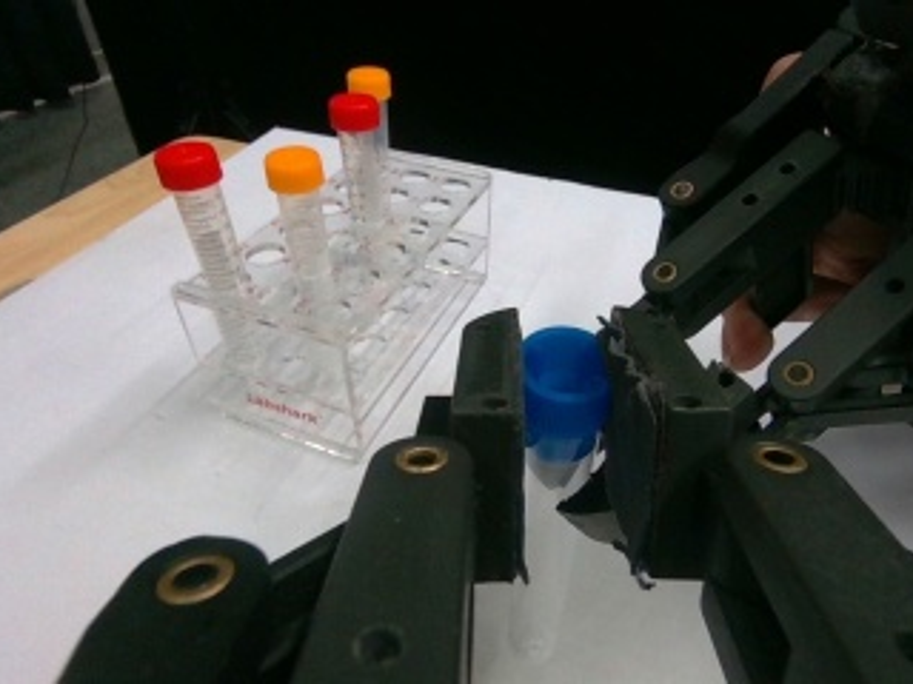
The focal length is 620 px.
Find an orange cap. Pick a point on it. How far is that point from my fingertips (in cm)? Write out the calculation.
Where the fingertips would meet: at (557, 384), depth: about 11.4 cm
Orange cap: at (292, 163), depth: about 23.0 cm
Forward = object depth - fingertip depth = 23.0 - 11.4 = 11.6 cm
Right of the fingertips: about -8.9 cm
Down from the fingertips: about -7.4 cm
Distance = sqrt(forward^2 + right^2 + down^2) = sqrt(11.6^2 + (-8.9)^2 + (-7.4)^2) = 16.4 cm
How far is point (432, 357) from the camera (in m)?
0.33
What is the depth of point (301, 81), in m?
1.22
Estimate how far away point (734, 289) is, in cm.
13.7
